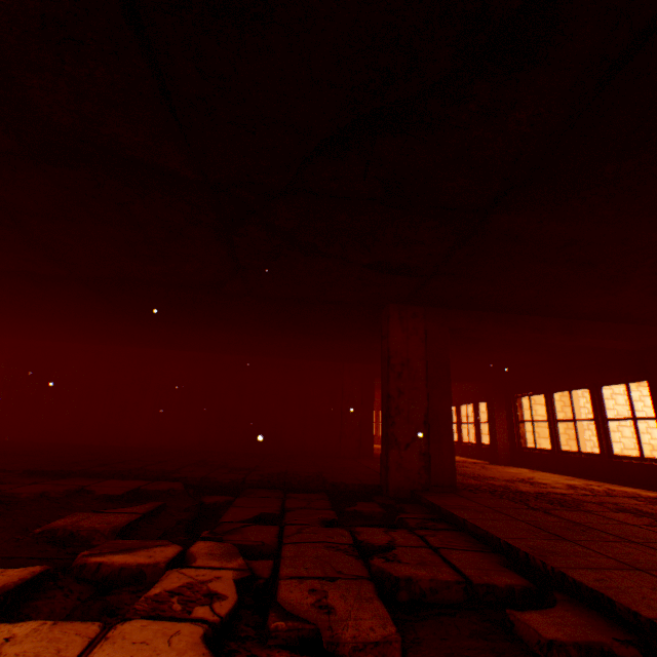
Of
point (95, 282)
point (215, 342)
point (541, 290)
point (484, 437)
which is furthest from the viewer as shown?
point (484, 437)

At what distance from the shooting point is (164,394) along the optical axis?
918cm

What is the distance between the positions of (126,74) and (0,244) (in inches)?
146

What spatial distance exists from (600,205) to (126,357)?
34.7ft

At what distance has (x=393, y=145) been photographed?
2318mm

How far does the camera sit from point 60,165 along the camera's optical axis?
2729 millimetres

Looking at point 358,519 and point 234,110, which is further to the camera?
point 358,519

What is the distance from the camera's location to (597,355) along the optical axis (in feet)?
22.9

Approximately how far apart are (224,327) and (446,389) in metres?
4.61

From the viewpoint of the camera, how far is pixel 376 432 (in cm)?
1916

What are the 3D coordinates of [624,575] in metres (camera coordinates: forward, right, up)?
(1.89, 1.70, -1.42)

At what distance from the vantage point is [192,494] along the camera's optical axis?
4.00m

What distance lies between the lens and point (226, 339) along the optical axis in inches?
314

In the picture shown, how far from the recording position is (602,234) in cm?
318

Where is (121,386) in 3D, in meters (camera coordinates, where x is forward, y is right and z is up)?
(9.13, -5.75, -1.61)

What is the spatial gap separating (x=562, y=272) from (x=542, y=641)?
12.2 ft

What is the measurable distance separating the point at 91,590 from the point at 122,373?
29.1 feet

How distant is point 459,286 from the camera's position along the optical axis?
4457 mm

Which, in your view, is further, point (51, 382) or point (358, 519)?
point (51, 382)

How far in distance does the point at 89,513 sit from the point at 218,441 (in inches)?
260

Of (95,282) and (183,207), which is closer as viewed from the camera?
(183,207)

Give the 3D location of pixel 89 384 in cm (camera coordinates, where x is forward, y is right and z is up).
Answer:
(907, -659, -154)

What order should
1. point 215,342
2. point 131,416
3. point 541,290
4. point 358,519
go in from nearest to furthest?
point 358,519 → point 541,290 → point 215,342 → point 131,416
